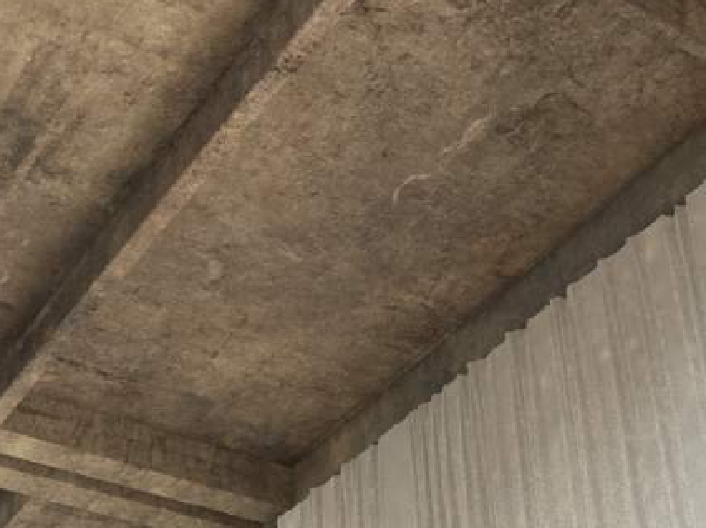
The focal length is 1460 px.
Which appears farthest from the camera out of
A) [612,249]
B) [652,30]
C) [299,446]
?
[299,446]

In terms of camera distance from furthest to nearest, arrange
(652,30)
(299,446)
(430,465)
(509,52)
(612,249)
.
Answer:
1. (299,446)
2. (430,465)
3. (612,249)
4. (509,52)
5. (652,30)

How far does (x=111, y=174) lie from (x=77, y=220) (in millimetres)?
689

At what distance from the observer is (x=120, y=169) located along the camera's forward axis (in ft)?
40.1

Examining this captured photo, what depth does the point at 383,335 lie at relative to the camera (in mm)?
14246

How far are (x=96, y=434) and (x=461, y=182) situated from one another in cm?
490

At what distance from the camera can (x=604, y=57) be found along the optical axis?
37.7 feet

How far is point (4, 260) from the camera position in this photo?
1307 cm

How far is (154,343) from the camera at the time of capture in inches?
558

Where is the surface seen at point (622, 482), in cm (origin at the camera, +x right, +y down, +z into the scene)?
(209, 169, 1120)

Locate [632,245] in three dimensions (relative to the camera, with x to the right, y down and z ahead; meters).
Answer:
(2.28, -0.14, 12.04)

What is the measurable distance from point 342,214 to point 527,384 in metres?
2.19

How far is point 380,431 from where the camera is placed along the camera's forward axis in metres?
14.8

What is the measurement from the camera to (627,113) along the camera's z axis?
12.0 metres

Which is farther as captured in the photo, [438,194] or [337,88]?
[438,194]

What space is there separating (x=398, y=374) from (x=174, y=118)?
4.21 m

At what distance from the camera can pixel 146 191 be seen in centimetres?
1207

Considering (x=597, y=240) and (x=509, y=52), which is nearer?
(x=509, y=52)

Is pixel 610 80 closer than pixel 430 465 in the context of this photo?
Yes

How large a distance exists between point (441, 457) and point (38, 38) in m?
5.19

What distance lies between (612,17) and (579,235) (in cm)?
244

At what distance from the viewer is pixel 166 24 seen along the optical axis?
1103 centimetres

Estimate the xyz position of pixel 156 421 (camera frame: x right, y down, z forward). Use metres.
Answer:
(-2.07, 1.66, 15.28)
